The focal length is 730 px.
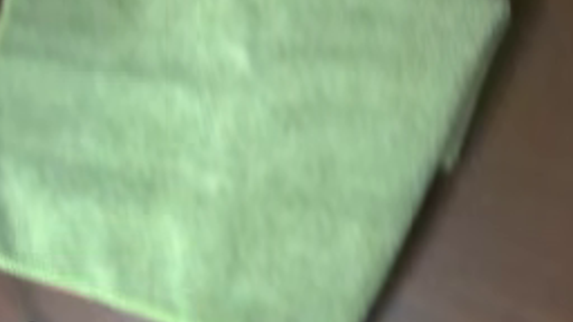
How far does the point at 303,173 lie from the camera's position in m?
0.276

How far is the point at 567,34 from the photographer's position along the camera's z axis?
26.5 centimetres

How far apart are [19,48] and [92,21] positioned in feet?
0.140

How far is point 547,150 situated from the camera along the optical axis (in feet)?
0.863

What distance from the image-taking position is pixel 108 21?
1.085ft

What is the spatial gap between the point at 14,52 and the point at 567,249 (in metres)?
0.262

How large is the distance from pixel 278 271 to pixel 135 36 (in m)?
0.124

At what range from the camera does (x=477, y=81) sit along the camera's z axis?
0.858ft

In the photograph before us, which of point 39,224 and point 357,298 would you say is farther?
point 39,224

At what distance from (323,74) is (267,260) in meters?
0.075

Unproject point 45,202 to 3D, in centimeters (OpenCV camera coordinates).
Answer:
(-10.7, 1.8, 33.3)

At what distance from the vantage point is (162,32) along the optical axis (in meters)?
0.318

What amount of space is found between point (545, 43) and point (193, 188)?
15.2 centimetres

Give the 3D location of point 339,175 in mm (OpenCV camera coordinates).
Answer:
(20, 5, 268)

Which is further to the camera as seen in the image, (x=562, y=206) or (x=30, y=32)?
(x=30, y=32)

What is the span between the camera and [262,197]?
28.7 centimetres

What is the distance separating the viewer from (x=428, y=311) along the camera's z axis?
27.2 centimetres

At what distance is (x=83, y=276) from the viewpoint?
322 mm

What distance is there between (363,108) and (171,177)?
95 mm

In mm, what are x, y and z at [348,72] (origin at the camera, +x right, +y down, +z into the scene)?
(23, -32, 263)

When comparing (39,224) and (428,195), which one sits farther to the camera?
(39,224)

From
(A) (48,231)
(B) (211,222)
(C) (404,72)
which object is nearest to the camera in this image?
(C) (404,72)

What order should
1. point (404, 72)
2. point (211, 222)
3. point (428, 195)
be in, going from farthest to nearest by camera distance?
point (211, 222)
point (428, 195)
point (404, 72)
